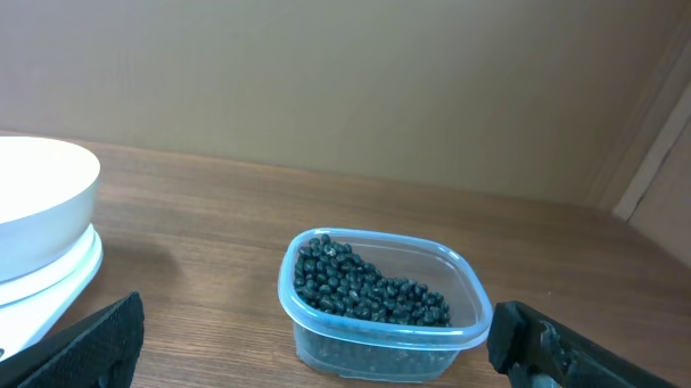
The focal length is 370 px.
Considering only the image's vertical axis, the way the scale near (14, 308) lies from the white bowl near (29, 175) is down.
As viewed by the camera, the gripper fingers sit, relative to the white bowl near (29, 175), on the right.
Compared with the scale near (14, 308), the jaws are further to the right in the image.
